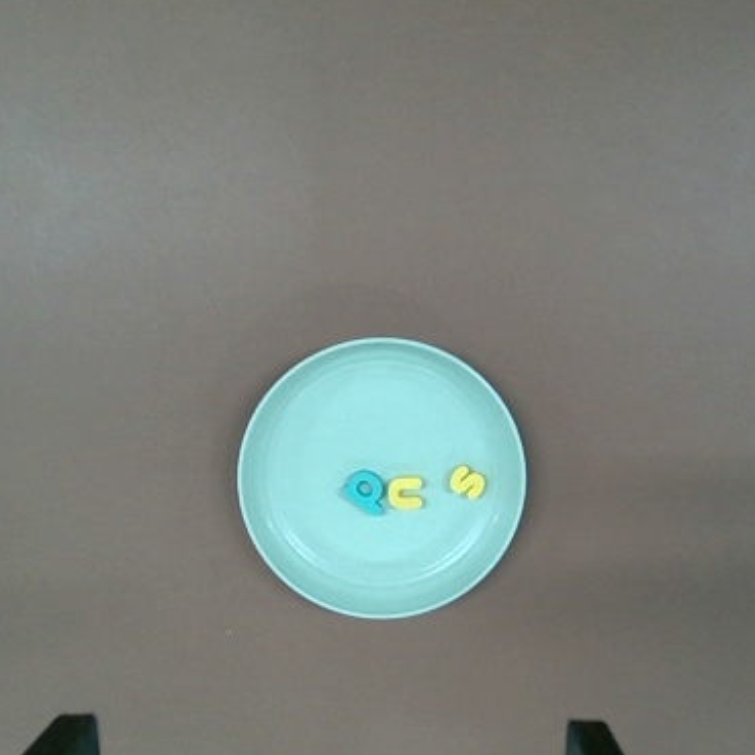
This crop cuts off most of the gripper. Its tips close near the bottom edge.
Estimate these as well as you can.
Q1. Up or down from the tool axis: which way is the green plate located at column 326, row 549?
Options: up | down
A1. down

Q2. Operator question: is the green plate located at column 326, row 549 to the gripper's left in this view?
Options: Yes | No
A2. Yes

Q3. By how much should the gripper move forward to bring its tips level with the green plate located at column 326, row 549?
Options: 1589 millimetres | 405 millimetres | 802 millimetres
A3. 405 millimetres

